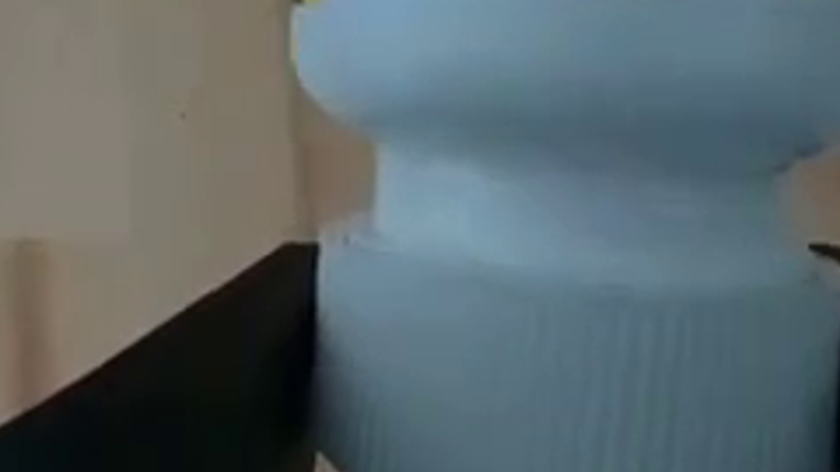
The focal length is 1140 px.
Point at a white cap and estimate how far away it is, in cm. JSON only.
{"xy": [554, 410], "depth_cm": 8.0}
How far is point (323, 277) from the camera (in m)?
0.090
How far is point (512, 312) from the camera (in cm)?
8.0
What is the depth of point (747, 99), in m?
0.077
